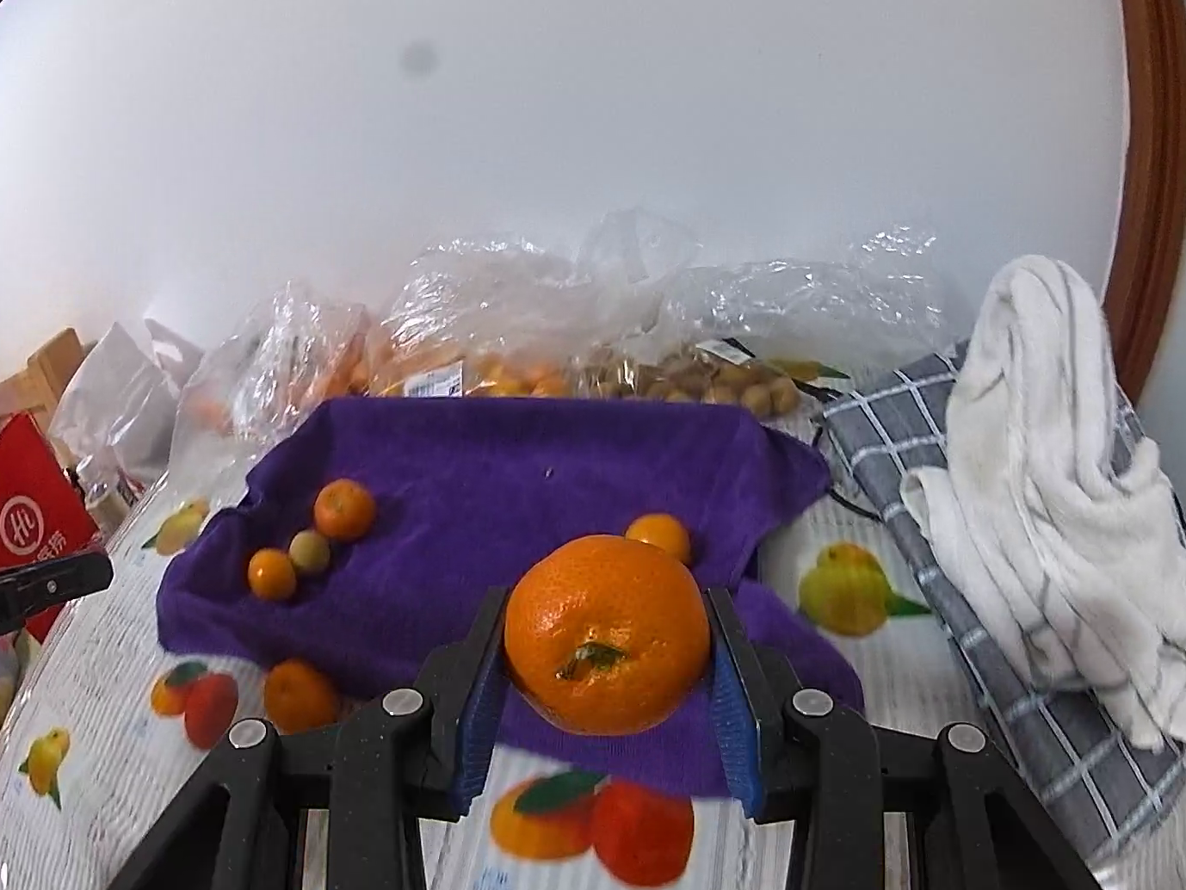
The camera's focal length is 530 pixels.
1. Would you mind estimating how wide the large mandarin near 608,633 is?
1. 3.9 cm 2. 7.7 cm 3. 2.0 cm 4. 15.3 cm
1.
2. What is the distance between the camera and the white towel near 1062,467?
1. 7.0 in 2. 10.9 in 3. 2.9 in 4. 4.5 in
1.
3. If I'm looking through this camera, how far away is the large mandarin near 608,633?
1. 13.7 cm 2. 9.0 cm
2.
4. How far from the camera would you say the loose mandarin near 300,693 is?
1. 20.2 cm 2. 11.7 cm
1.
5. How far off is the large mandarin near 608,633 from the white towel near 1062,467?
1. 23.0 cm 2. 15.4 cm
1.
